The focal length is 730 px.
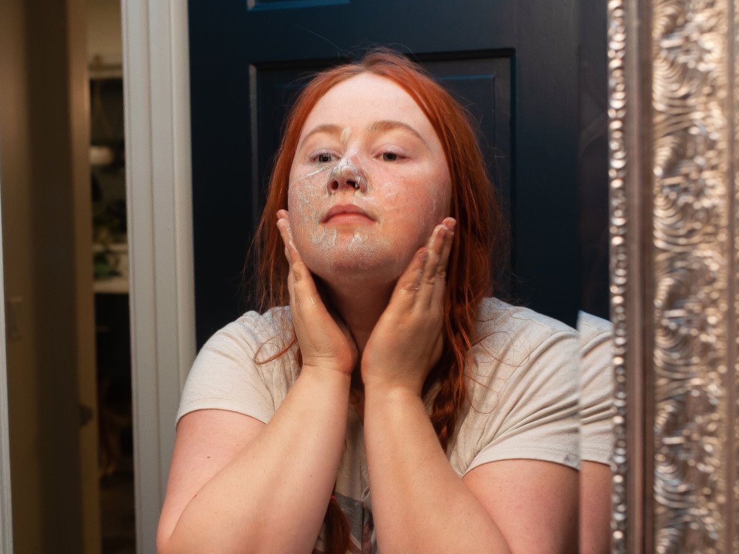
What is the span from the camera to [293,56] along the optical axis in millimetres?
1160

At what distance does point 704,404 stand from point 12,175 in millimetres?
1274

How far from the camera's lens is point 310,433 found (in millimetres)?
694

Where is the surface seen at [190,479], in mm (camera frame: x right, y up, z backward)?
(-176, -200, -720)

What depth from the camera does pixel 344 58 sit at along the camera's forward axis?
1155mm

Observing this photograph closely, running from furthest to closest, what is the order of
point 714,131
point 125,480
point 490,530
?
point 125,480
point 490,530
point 714,131

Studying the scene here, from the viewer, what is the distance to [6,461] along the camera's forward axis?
104 cm

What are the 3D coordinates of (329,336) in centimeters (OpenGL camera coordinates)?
(-4, -6, -74)

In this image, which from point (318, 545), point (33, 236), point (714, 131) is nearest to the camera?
point (714, 131)

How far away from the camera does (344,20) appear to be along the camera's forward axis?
3.73ft

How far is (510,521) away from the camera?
639mm

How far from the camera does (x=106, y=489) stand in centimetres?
275

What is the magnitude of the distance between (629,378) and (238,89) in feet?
2.86

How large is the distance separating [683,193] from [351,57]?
2.47ft

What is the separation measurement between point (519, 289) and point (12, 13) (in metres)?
1.11

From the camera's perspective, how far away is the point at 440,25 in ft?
3.64

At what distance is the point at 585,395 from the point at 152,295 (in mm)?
842

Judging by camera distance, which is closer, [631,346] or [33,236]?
[631,346]

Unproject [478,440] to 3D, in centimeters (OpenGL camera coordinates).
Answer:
(11, -17, -74)

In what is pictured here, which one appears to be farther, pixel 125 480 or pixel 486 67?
pixel 125 480

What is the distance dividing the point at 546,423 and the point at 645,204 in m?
0.27

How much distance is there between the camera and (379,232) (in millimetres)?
680

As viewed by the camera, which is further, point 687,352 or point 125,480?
point 125,480
